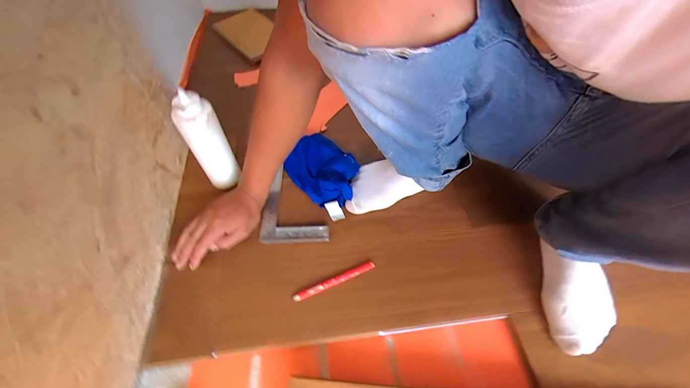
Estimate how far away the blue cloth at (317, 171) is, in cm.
58.2
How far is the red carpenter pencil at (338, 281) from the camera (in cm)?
48.2
